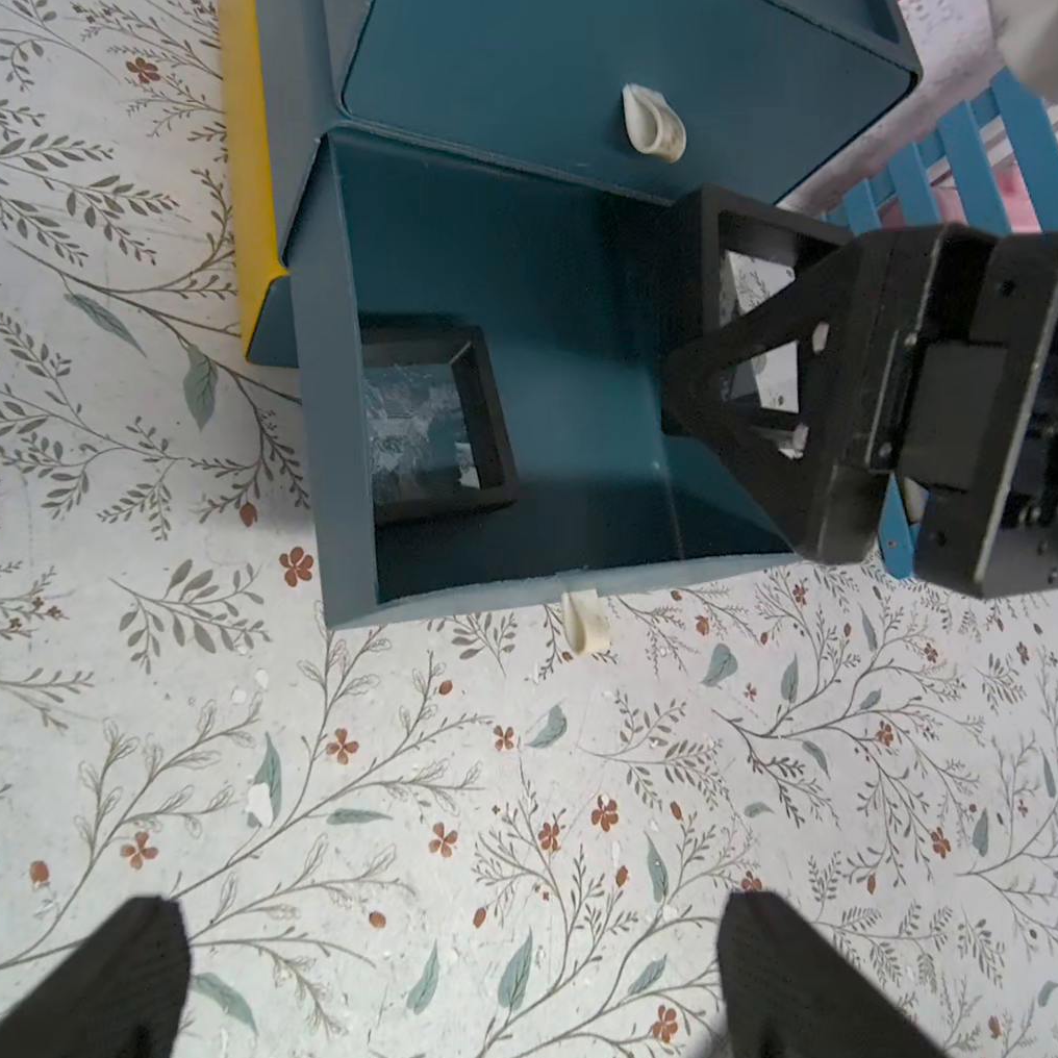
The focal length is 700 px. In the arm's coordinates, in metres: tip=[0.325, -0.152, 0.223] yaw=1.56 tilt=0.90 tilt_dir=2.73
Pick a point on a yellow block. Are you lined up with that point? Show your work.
Yellow block: at (259, 269)
Where the gripper would land if it went straight down: (230, 843)
Gap right in the image: about -0.018 m, ignoring height (the point only appears right of the landing spot because of the viewpoint)
Gap up in the image: about 0.210 m
Image right, in the arm's axes = (cos(yaw), sin(yaw)) = (cos(1.56), sin(1.56)) = (0.011, 1.000)
Image up, in the arm's axes = (-sin(yaw), cos(yaw)) = (-1.000, 0.011)
Move = gap right * image right + gap up * image up = -0.018 * (0.011, 1.000) + 0.210 * (-1.000, 0.011) = (-0.210, -0.016) m
New position = tip + move = (0.325, -0.152) + (-0.210, -0.016) = (0.115, -0.168) m
Length of the move = sqrt((-0.210)^2 + (-0.016)^2) = 0.211 m
Lined up (within 0.02 m)? 0.211 >= 0.02, so no
